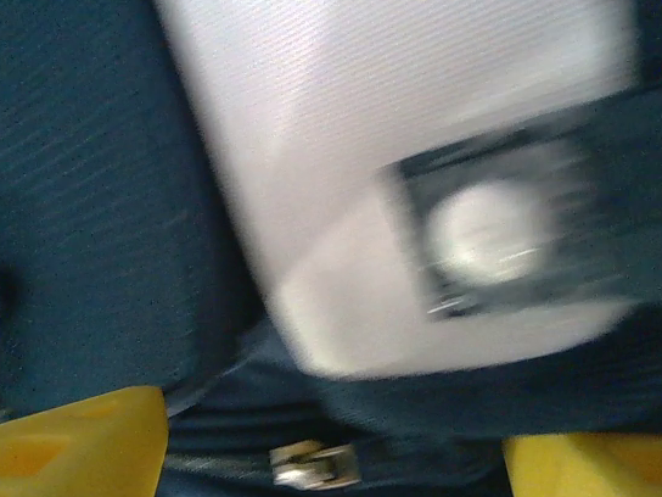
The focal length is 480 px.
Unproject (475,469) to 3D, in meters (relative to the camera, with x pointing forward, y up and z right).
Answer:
(0.090, -0.042, 0.027)

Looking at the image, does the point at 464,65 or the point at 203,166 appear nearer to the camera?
the point at 464,65

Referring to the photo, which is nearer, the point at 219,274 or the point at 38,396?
the point at 219,274

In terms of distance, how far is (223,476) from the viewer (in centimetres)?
11.1

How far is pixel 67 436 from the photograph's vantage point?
0.07 meters

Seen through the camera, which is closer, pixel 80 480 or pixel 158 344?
pixel 80 480

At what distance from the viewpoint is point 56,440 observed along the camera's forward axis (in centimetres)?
7.1

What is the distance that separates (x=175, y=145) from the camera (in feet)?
0.28

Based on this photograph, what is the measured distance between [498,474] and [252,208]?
6.8 centimetres

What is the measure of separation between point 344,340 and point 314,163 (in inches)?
1.18

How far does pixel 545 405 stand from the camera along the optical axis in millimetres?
72

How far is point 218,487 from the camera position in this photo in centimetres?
11.2

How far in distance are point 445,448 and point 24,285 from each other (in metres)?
0.10

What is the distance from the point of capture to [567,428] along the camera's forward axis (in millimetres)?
72

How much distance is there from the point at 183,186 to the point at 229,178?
0.01m

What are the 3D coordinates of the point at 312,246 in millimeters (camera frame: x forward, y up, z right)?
(77, 0, -3)

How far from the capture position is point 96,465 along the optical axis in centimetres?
6.9

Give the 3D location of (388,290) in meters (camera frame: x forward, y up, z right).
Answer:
(0.074, -0.006, 0.009)

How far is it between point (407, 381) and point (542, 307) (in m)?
0.03

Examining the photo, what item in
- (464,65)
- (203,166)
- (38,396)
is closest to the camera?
(464,65)

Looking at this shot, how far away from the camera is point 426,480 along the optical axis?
0.09 m

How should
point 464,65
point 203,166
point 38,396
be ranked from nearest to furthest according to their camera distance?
1. point 464,65
2. point 203,166
3. point 38,396
